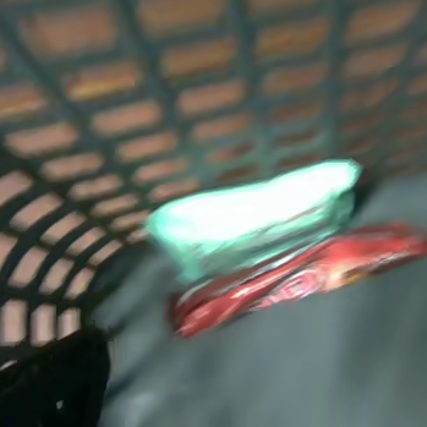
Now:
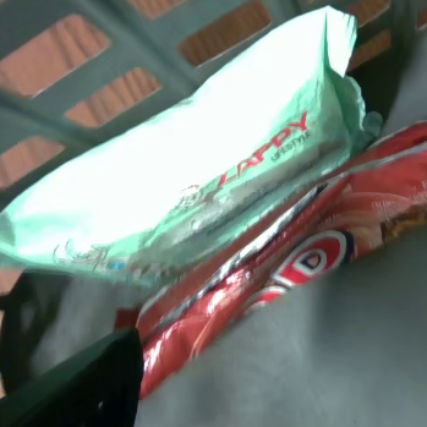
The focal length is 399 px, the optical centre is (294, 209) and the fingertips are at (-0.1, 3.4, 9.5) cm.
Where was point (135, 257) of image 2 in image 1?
[209, 255]
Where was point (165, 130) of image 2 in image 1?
[252, 195]
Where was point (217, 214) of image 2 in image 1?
[260, 243]
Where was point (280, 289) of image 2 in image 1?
[275, 299]
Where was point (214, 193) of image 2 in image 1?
[265, 231]
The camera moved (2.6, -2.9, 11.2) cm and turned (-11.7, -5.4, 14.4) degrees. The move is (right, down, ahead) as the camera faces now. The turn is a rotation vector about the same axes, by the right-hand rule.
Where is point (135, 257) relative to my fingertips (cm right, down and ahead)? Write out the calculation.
Match in image 1: (209, 255)
Lens distortion: small
Without the rotation = (209, 255) rotated by (11.7, 5.4, -14.4) degrees = (251, 189)
Disparity in x = 251 - 135 = 116 px
Pixels from centre = 251 - 294 = -43 px
Depth = (focal length · move right - pixels from centre · move ahead) / disparity = (399 · 2.6 - (-43) · 11.2) / 116 = (1037.4 - (-481.6)) / 116 = 1519 / 116 = 13.1 cm
Right of the camera = (x - centre x) · depth / focal length = (135 - 294) · 13.1 / 399 = -5.2 cm
Down from the camera = (y - centre y) · depth / focal length = (257 - 209) · 13.1 / 399 = 1.6 cm
From the fingertips = (right, down, depth) - fingertips = (-5.2, 1.6, 13.1) - (-0.1, 3.4, 9.5) = (-5.1, -1.8, 3.6) cm
Between the fingers? no
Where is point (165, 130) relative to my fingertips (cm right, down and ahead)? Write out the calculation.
Match in image 1: (252, 195)
Lens distortion: small
Without the rotation = (252, 195) rotated by (11.7, 5.4, -14.4) degrees = (276, 119)
Disparity in x = 276 - 165 = 111 px
Pixels from centre = 276 - 294 = -18 px
Depth = (focal length · move right - pixels from centre · move ahead) / disparity = (399 · 2.6 - (-18) · 11.2) / 111 = (1037.4 - (-201.6)) / 111 = 1239 / 111 = 11.2 cm
Right of the camera = (x - centre x) · depth / focal length = (165 - 294) · 11.2 / 399 = -3.6 cm
Down from the camera = (y - centre y) · depth / focal length = (130 - 209) · 11.2 / 399 = -2.2 cm
From the fingertips = (right, down, depth) - fingertips = (-3.6, -2.2, 11.2) - (-0.1, 3.4, 9.5) = (-3.5, -5.6, 1.7) cm
Between the fingers? no
